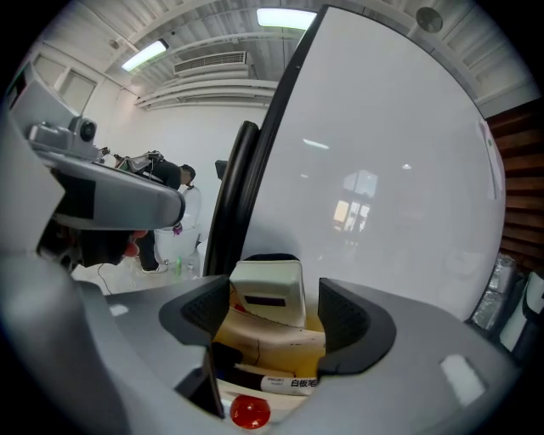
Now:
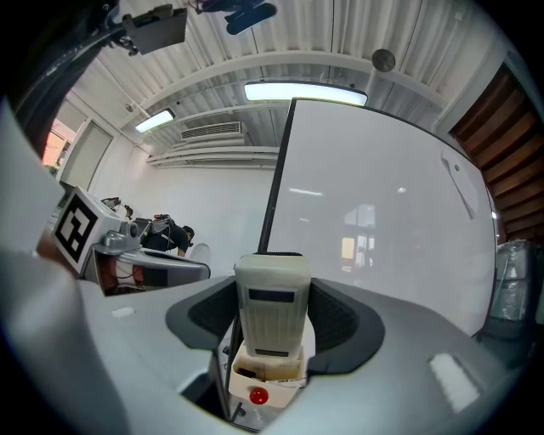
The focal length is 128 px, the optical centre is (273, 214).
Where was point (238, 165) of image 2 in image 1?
[238, 102]
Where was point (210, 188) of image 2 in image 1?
[204, 127]
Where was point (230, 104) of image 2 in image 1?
[236, 31]
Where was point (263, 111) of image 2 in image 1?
[274, 42]
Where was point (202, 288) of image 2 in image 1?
on the gripper
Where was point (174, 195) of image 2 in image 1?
[164, 137]
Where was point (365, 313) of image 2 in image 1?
on the gripper
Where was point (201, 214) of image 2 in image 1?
[192, 156]
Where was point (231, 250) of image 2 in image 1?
hidden
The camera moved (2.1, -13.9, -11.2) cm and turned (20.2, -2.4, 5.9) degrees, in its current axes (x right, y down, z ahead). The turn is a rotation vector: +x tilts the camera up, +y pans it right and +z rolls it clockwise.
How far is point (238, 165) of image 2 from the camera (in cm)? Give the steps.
Match in image 1: (238, 102)
Lens distortion: too large to triangulate
Depth by eye ≈ 232.9 cm
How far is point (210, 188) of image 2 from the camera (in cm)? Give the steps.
Match in image 1: (204, 127)
Lens distortion: too large to triangulate
Depth by eye ≈ 236.2 cm
